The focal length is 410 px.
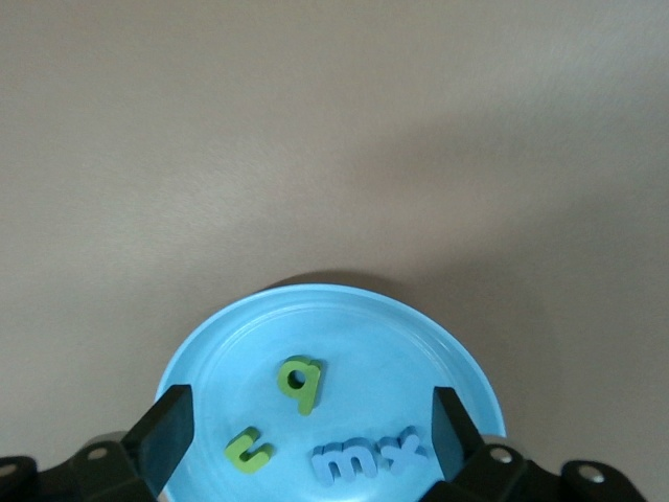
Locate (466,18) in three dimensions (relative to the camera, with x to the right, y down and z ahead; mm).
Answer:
(65, -119, 202)

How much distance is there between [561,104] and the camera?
206 mm

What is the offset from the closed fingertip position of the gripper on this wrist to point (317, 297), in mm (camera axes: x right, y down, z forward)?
(-1, -39, 57)

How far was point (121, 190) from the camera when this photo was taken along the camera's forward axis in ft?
0.770

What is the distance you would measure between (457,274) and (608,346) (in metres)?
0.096

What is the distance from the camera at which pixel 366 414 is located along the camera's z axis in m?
0.243

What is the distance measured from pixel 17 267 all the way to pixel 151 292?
0.286 feet

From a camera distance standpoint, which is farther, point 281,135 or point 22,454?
point 22,454

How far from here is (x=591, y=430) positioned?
237 mm

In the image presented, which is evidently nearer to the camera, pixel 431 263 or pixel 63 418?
pixel 431 263

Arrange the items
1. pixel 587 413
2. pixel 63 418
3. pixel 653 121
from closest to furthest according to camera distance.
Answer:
pixel 653 121 < pixel 587 413 < pixel 63 418

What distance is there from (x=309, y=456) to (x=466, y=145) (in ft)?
0.677

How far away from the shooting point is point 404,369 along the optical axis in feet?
0.772

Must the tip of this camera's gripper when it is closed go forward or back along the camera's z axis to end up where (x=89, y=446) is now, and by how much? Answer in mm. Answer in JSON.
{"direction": "back", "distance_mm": 59}

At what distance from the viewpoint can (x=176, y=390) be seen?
0.464 feet

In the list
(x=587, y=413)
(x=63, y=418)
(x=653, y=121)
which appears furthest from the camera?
(x=63, y=418)

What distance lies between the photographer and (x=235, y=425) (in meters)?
0.252

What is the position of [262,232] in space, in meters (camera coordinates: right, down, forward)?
(-0.043, -0.013, 0.232)

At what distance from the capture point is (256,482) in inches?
10.21

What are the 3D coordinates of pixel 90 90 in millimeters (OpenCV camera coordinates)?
(-139, -92, 225)

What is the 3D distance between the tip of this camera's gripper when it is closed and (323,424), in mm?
92

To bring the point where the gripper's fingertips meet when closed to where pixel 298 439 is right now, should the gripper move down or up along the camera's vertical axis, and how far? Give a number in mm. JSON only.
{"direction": "down", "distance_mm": 52}

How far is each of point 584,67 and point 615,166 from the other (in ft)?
0.174

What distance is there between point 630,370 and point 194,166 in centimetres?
27.4

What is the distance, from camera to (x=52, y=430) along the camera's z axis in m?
0.271

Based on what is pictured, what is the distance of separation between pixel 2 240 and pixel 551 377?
340 millimetres

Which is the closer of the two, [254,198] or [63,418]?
[254,198]
